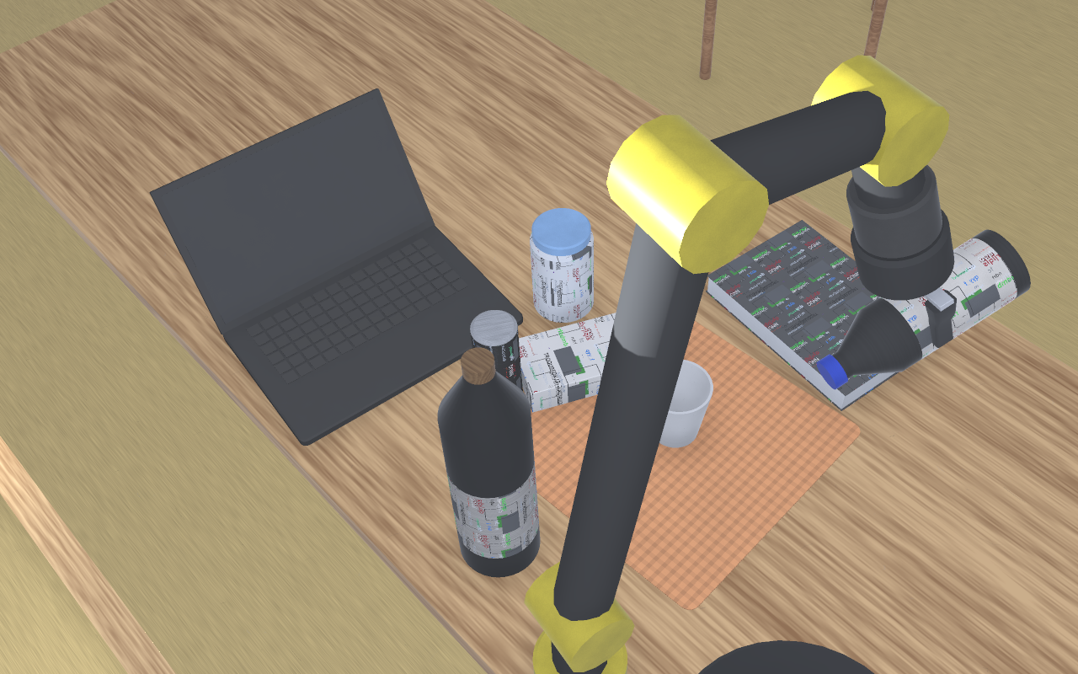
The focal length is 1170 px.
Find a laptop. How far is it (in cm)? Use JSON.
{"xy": [327, 266], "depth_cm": 152.1}
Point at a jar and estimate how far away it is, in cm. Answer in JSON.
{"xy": [562, 264], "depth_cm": 138.9}
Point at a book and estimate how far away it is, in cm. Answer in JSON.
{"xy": [798, 303], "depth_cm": 144.2}
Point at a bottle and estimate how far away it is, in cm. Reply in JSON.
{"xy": [907, 321], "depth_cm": 104.1}
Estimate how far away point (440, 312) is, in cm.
148.0
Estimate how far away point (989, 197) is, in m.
2.585
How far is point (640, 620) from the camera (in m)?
1.208
